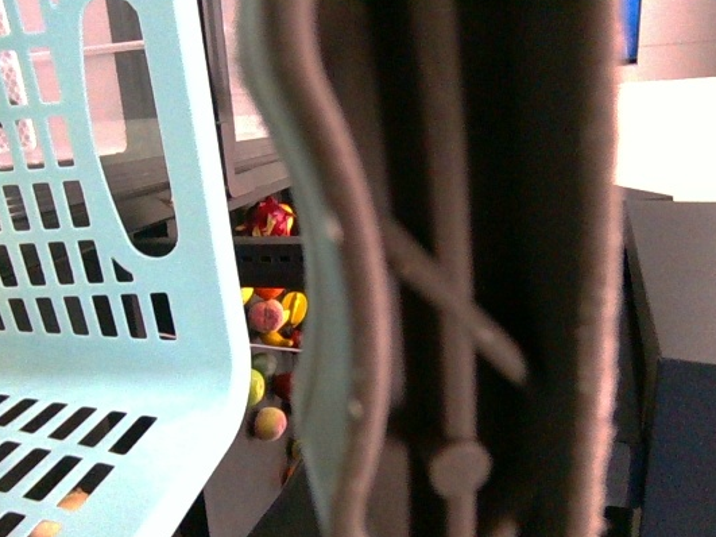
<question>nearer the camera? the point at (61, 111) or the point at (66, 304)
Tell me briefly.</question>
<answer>The point at (61, 111) is closest.</answer>
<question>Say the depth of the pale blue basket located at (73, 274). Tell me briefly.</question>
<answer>It's 23.9 cm away.</answer>
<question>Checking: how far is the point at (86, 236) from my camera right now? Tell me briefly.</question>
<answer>Close to 23.3 cm.</answer>
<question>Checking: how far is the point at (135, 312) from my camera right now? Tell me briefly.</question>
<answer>I'd estimate 25.6 cm.</answer>
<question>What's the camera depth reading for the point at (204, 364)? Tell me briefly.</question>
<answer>23.9 cm.</answer>
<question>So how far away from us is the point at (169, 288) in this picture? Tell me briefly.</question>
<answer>Depth: 23.3 cm.</answer>
